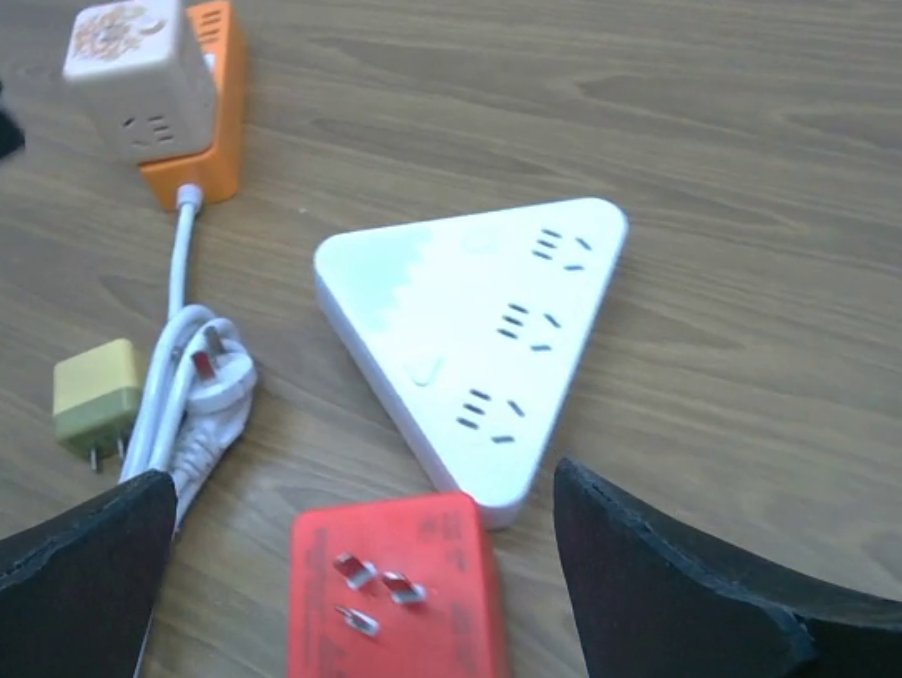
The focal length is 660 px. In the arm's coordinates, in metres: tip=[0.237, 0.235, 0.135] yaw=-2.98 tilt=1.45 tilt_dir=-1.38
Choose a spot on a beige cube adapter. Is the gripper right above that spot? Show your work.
Beige cube adapter: at (135, 69)
Spot straight below the gripper: (404, 564)
Gap right in the image: about -0.117 m
Gap up in the image: about 0.234 m
Image right, in the arm's axes = (cos(yaw), sin(yaw)) = (cos(-2.98), sin(-2.98)) = (-0.987, -0.161)
Image up, in the arm's axes = (-sin(yaw), cos(yaw)) = (0.161, -0.987)
Move = gap right * image right + gap up * image up = -0.117 * (-0.987, -0.161) + 0.234 * (0.161, -0.987) = (0.153, -0.212) m
Goal = tip + move = (0.237, 0.235) + (0.153, -0.212) = (0.390, 0.023) m
Length of the move = sqrt(0.153^2 + (-0.212)^2) = 0.261 m
Lined up (within 0.02 m)? 0.261 >= 0.02, so no
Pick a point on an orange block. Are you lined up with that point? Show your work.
Orange block: at (212, 169)
Spot straight below the gripper: (404, 564)
Gap right in the image: about -0.106 m
Gap up in the image: about 0.238 m
Image right, in the arm's axes = (cos(yaw), sin(yaw)) = (cos(-2.98), sin(-2.98)) = (-0.987, -0.161)
Image up, in the arm's axes = (-sin(yaw), cos(yaw)) = (0.161, -0.987)
Move = gap right * image right + gap up * image up = -0.106 * (-0.987, -0.161) + 0.238 * (0.161, -0.987) = (0.143, -0.218) m
Goal = tip + move = (0.237, 0.235) + (0.143, -0.218) = (0.380, 0.017) m
Length of the move = sqrt(0.143^2 + (-0.218)^2) = 0.261 m
Lined up (within 0.02 m)? 0.261 >= 0.02, so no
